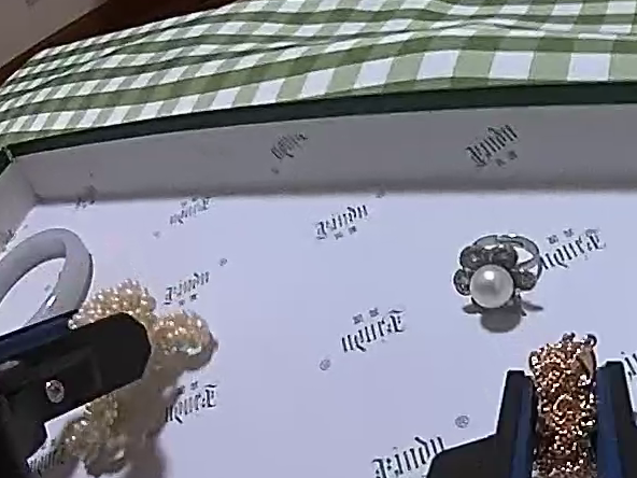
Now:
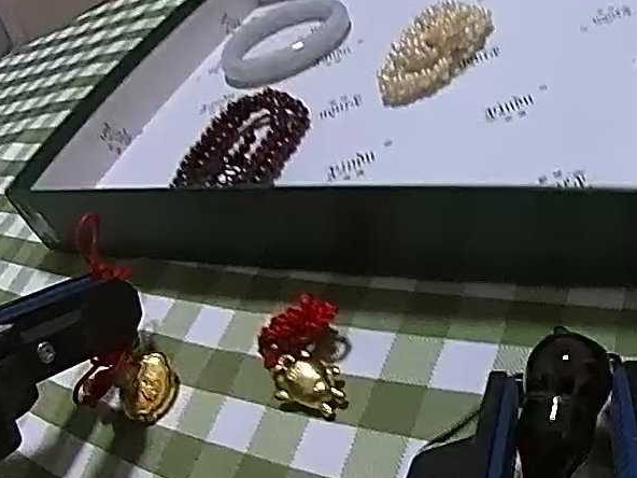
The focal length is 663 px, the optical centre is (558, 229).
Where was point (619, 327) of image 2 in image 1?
out of view
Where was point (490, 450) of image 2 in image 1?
on the gripper
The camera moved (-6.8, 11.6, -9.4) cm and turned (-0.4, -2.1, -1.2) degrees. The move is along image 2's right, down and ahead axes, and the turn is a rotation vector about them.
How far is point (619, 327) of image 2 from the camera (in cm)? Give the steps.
Match in image 1: out of view, so can't triangulate
Depth ≈ 16.1 cm
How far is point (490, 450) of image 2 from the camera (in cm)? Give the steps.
Match in image 1: it moves with the camera, so can't triangulate
Depth ≈ 9.2 cm
